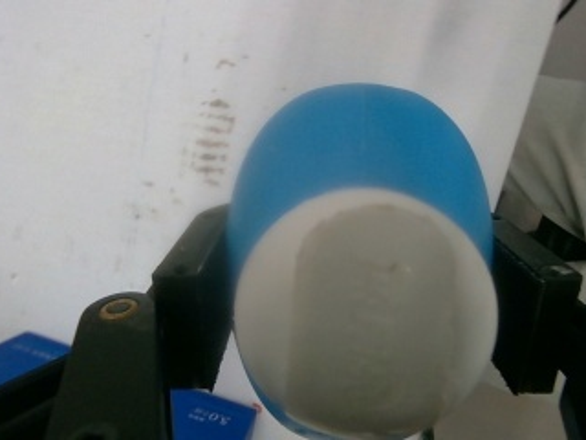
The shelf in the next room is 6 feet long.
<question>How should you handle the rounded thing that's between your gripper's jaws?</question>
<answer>Keep a steady, gentle grip on both sides so that it doesn't slip or get squashed.</answer>
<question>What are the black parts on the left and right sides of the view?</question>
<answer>They are the jaws of your gripper.</answer>
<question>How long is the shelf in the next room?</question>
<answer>6 feet</answer>
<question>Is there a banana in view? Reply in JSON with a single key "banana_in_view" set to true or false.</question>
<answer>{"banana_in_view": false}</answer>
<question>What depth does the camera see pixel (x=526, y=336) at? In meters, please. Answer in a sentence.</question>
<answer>The range from the camera to pixel (x=526, y=336) is 0.076 m.</answer>
